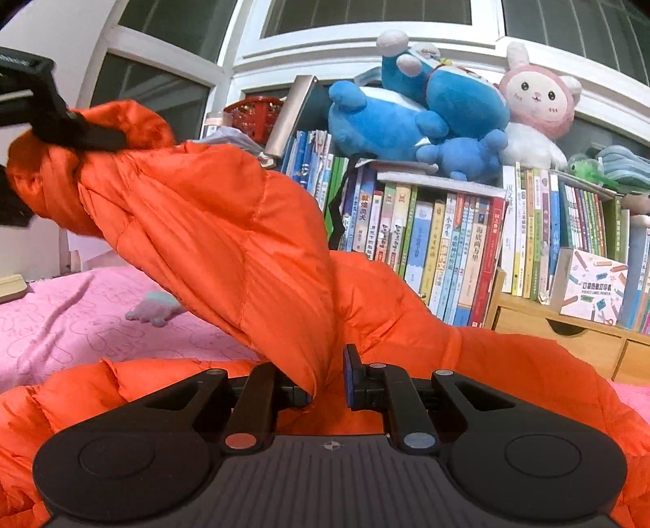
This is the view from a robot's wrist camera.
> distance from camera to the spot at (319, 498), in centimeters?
4.0cm
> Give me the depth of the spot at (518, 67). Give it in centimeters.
39.2cm
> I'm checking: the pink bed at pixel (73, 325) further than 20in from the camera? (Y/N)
N
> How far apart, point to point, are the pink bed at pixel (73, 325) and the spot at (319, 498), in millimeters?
394mm
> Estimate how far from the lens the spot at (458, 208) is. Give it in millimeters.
417mm
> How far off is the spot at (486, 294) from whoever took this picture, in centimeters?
38.8cm
